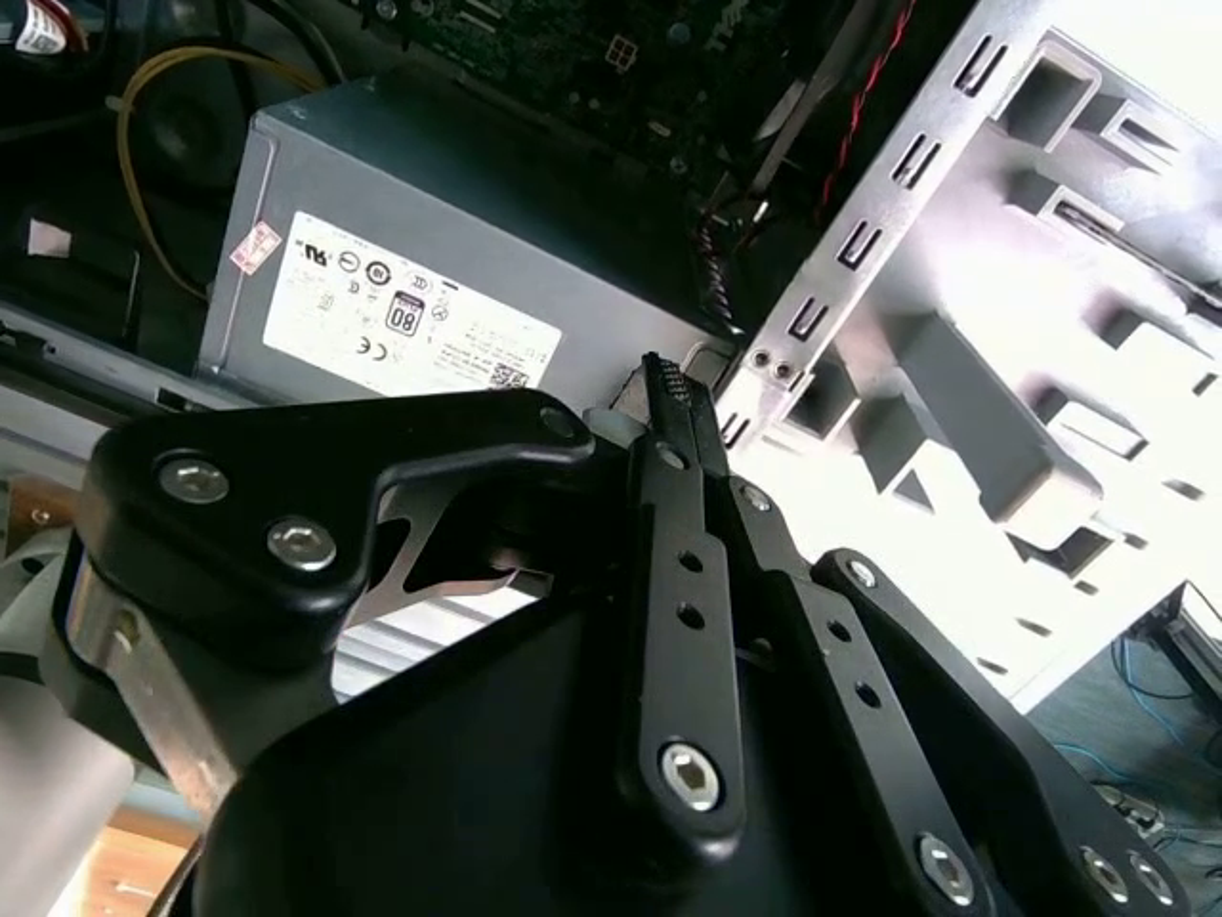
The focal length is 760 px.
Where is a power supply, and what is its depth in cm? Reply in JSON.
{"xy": [442, 287], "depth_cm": 20.8}
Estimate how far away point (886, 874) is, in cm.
6.4
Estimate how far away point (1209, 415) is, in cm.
39.3
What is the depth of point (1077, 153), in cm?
32.1
